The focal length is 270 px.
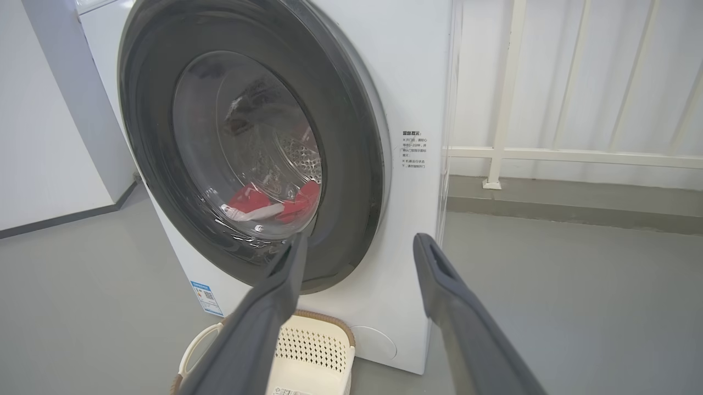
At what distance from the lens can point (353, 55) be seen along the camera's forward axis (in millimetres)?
294

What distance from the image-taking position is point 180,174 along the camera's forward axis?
47.8 centimetres

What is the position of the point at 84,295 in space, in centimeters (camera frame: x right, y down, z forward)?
(-84.2, 30.3, 80.7)

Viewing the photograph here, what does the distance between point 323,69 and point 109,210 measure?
66.97 inches

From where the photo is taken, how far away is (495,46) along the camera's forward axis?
0.896 metres

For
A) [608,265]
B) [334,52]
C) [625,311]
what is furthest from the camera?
[608,265]

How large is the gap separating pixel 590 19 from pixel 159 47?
45.26 inches

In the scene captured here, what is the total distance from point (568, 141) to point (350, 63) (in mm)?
1048

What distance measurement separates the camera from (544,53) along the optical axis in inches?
34.02

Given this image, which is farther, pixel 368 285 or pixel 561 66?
pixel 561 66

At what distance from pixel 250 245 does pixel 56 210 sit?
60.58 inches

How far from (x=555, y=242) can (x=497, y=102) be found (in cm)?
52.3

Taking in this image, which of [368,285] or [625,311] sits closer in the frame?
[368,285]

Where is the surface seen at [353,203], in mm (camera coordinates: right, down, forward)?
(3, 6, 326)

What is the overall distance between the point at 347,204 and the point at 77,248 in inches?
54.84

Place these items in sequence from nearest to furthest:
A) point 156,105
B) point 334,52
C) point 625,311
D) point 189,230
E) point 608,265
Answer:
point 334,52 < point 156,105 < point 189,230 < point 625,311 < point 608,265

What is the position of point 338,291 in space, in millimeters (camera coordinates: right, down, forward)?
(-22, 162, 468)

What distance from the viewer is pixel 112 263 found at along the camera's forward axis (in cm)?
95.9

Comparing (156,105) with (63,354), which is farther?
(63,354)

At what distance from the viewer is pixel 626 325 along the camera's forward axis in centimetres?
57.5

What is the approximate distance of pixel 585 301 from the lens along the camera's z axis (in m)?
0.650

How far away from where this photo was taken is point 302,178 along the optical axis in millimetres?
498

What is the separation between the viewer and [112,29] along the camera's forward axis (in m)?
0.395
